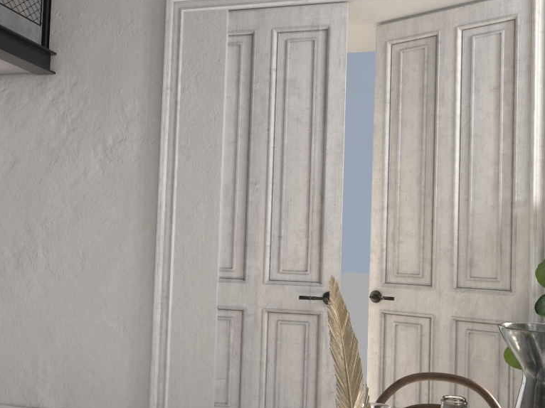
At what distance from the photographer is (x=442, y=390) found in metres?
3.75

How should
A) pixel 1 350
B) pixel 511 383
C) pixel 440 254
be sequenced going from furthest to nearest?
pixel 1 350 > pixel 440 254 > pixel 511 383

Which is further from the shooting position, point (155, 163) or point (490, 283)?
point (155, 163)

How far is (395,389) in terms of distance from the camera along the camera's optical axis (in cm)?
180

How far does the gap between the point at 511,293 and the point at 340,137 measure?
4.45 feet

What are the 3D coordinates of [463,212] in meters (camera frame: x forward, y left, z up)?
(3.78, -1.15, -0.05)

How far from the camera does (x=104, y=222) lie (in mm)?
4273

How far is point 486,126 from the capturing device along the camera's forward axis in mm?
3738

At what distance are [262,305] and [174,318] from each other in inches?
23.5

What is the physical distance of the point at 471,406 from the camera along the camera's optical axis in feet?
12.0

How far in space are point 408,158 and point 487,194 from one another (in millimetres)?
585

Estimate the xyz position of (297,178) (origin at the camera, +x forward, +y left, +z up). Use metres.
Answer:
(3.95, -0.16, 0.16)

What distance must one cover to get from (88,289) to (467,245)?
2484 millimetres

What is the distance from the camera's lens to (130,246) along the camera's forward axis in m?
4.20

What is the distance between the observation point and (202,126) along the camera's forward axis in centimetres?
412

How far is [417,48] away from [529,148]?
3.30 ft

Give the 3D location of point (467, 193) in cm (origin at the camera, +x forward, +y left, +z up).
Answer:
(378, -117, 6)

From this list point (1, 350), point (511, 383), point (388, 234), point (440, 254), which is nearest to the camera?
point (511, 383)

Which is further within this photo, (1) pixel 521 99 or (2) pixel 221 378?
(2) pixel 221 378

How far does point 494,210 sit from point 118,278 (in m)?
2.43

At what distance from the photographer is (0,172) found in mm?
4546

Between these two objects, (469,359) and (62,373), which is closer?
(469,359)

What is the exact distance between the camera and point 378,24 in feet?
14.1
